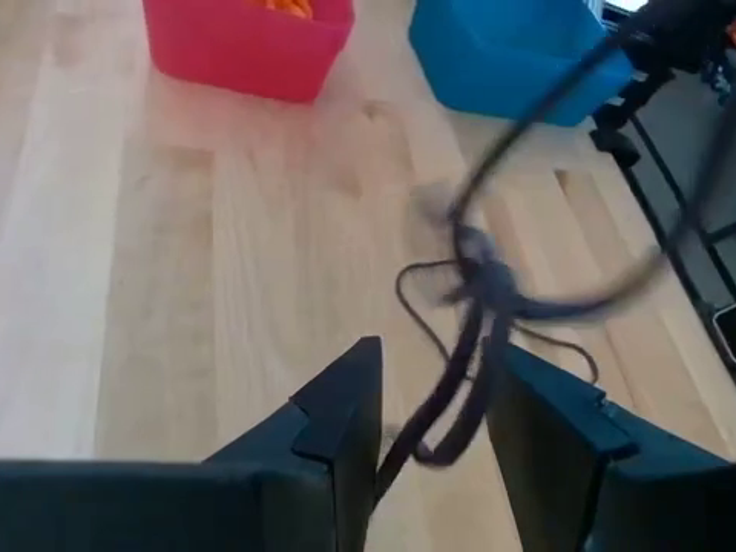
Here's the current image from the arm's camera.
Depth check: is the spot at (x=0, y=246) in front of the spot at (x=676, y=154) from the camera's point of view? True or false? true
Camera distance of the spot at (x=577, y=108)? Round it. approximately 45 cm
what is distance of the spot at (x=526, y=397) to the camera
Round it. approximately 8 cm
Estimate the distance that separates the spot at (x=0, y=246) and the spot at (x=42, y=339). Round it. approximately 5 cm
What's the spatial distance between the spot at (x=676, y=154) and the spot at (x=526, y=397)? Round it. approximately 278 cm
depth from camera for the spot at (x=494, y=358)
Round it. approximately 10 cm
